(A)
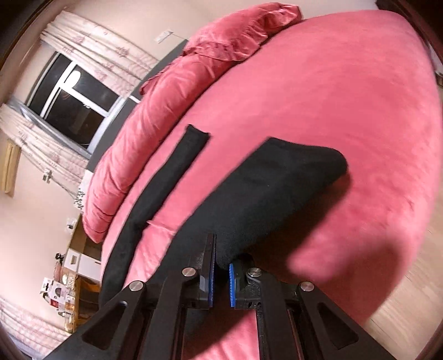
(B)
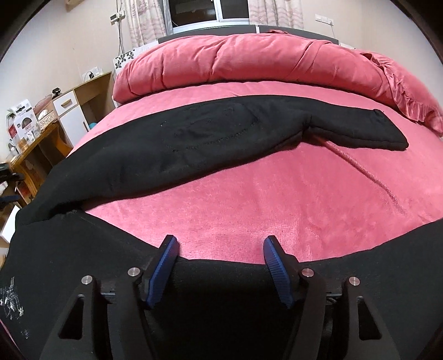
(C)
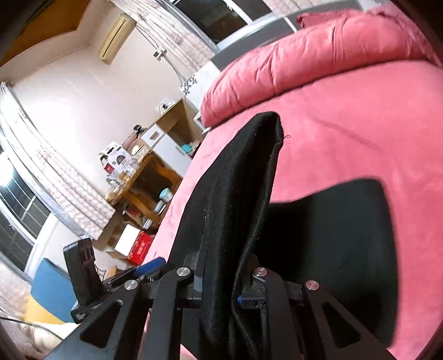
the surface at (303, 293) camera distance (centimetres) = 6.5
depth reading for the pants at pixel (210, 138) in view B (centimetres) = 18.0
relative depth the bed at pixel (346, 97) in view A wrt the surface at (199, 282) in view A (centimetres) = 8.7
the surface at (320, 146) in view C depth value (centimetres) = 26.5
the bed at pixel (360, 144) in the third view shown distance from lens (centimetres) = 20.2
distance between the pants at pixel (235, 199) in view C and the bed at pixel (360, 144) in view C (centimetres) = 26.3
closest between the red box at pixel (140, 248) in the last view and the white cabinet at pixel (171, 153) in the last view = red box
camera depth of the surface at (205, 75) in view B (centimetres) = 45.4
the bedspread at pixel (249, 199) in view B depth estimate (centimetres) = 13.8
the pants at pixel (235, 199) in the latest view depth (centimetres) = 9.5
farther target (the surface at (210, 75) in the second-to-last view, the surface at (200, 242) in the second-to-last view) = surface at (210, 75) in the second-to-last view
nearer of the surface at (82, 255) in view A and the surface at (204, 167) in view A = surface at (204, 167) in view A
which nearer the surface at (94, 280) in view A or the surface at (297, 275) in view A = surface at (297, 275) in view A
